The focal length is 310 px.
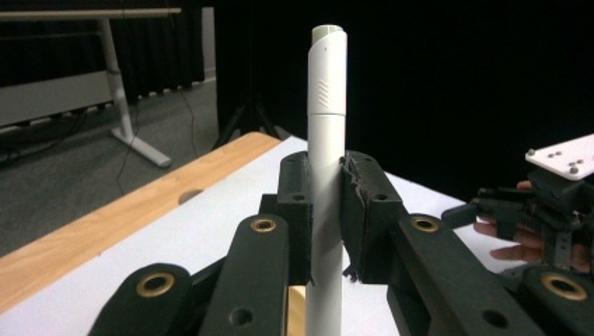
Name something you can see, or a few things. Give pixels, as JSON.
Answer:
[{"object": "pen", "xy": [327, 126]}]

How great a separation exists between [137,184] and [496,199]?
1.543 metres

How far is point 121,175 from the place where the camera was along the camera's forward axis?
154.1 cm

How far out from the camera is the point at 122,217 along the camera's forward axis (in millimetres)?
425

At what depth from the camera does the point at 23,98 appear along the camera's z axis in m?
1.366

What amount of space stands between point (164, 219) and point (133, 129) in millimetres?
1776

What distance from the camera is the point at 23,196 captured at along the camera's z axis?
1.346m

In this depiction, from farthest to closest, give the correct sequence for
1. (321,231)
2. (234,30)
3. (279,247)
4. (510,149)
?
1. (234,30)
2. (510,149)
3. (321,231)
4. (279,247)

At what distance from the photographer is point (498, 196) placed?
1.089ft

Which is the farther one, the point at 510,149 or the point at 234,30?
the point at 234,30

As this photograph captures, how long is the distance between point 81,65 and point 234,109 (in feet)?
3.051

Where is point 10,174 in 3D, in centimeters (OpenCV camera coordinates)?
(-138.8, 2.9, 146.2)

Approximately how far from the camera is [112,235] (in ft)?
1.304

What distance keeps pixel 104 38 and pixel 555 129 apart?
1813 mm

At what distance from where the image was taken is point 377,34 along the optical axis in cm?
101.8

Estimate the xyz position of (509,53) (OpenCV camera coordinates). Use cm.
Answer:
(57.4, -31.0, 81.7)

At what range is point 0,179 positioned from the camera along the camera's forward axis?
4.671 ft
